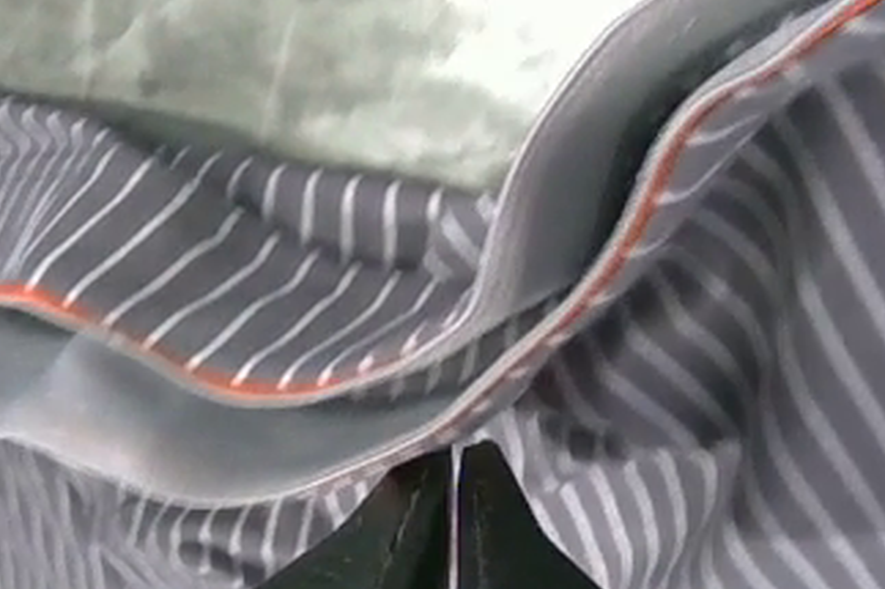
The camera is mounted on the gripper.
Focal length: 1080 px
Is the fabric at pixel x=804, y=319 leftward or rightward of the gripper? Answer in JSON.

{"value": "right"}

